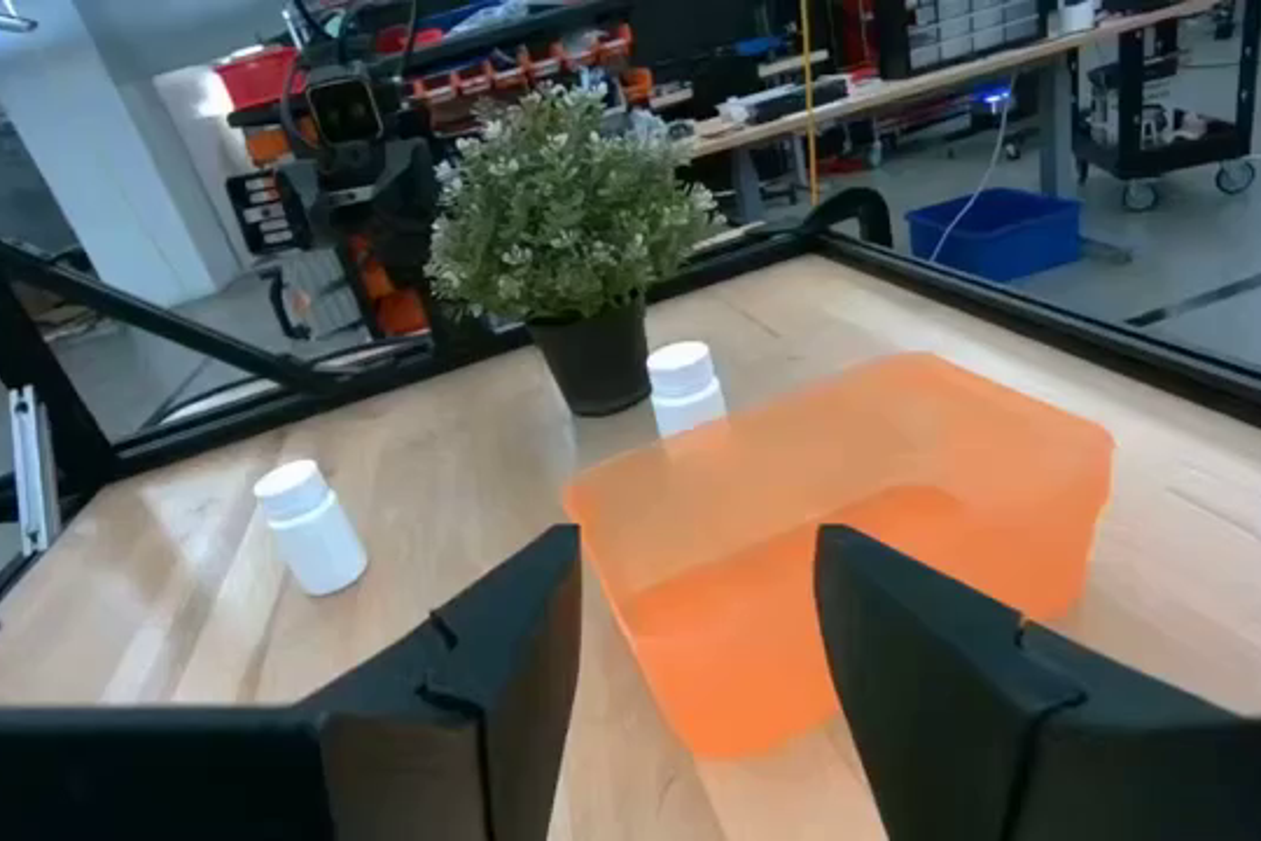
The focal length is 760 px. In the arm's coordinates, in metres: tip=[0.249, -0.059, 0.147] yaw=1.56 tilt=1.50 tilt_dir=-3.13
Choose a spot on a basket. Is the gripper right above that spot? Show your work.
Basket: at (725, 643)
Going straight down, the gripper lands: below the picture
Gap right in the picture ≈ -0.004 m
Gap up in the picture ≈ 0.117 m
Picture right, in the arm's axes = (cos(yaw), sin(yaw)) = (cos(1.56), sin(1.56)) = (0.011, 1.000)
Picture up, in the arm's axes = (-sin(yaw), cos(yaw)) = (-1.000, 0.011)
Move = gap right · picture right + gap up · picture up = -0.004 · (0.011, 1.000) + 0.117 · (-1.000, 0.011) = (-0.117, -0.003) m
Goal = tip + move = (0.249, -0.059) + (-0.117, -0.003) = (0.132, -0.062) m
Length of the move = √((-0.117)² + (-0.003)²) = 0.117 m
Lined up (within 0.02 m)? 0.117 ≥ 0.02, so no
